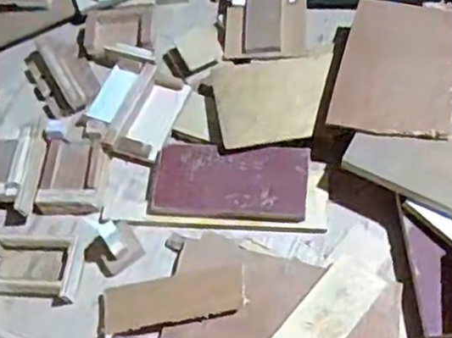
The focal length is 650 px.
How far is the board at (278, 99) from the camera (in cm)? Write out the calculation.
Edge pixels: (211, 85), (329, 69)
Real size ≈ 16.1 cm
Apparent size = √((329 - 211)² + (85 - 69)²) = 119 px
Depth = focal length × real size / apparent size = 650 × 16.1 / 119 = 87.9 cm
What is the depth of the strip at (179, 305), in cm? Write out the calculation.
Edge pixels: (100, 314), (243, 286)
Real size ≈ 17.1 cm
Apparent size = √((243 - 100)² + (314 - 286)²) = 146 px
Depth = focal length × real size / apparent size = 650 × 17.1 / 146 = 76.1 cm
